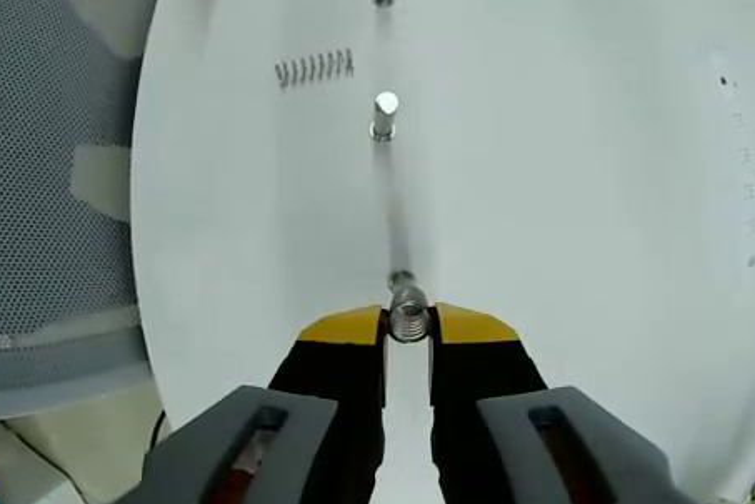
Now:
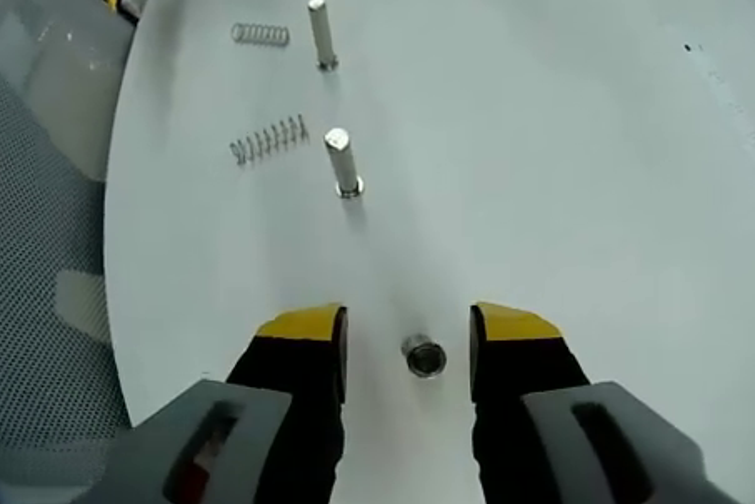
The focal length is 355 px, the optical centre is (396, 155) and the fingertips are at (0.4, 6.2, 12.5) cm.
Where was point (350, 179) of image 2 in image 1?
[386, 125]
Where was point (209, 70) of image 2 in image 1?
out of view
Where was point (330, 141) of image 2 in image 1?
[380, 103]
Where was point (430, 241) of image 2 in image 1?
[440, 199]
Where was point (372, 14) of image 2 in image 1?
out of view
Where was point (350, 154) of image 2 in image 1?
[394, 116]
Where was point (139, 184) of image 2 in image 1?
[174, 83]
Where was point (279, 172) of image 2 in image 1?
[318, 100]
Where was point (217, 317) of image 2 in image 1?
[236, 232]
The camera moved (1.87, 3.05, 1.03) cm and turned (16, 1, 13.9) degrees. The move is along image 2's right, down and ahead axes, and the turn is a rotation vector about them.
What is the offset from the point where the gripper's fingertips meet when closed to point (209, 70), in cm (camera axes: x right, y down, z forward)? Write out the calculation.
Same point in image 1: out of view, so can't triangulate
Depth ≈ 25.6 cm
Right of the camera ≈ -15.4 cm
Down from the camera ≈ -6.9 cm
Offset = (right, down, depth) − fingertips = (-15.4, -6.9, 25.6) − (0.4, 6.2, 12.5) = (-15.8, -13.1, 13.1) cm
If I closed now, would that point be between the fingertips? no
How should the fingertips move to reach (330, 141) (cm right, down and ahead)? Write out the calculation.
Same point in image 1: (380, 103)
Lens distortion: small
Without the rotation = (380, 103) rotated by (-16, -1, -13.9) degrees = (374, 208)
Shift in y = 208 − 141 = 67 px
Pixels from centre = 208 − 155 = 53 px
Depth = (focal length × move down − pixels from centre × move ahead) ÷ shift = (355 × 3.05 − 53 × 1.03) ÷ 67 = (1082.75 − 54.59) ÷ 67 = 1028.16 ÷ 67 = 15.3 cm
Right of the camera = (x − centre x) × depth ÷ focal length = (330 − 396) × 15.3 ÷ 355 = -2.8 cm
Down from the camera = (y − centre y) × depth ÷ focal length = (141 − 155) × 15.3 ÷ 355 = -0.6 cm
Offset = (right, down, depth) − fingertips = (-2.8, -0.6, 15.3) − (0.4, 6.2, 12.5) = (-3.2, -6.8, 2.8) cm
If I closed now, would that point be between the fingertips? no
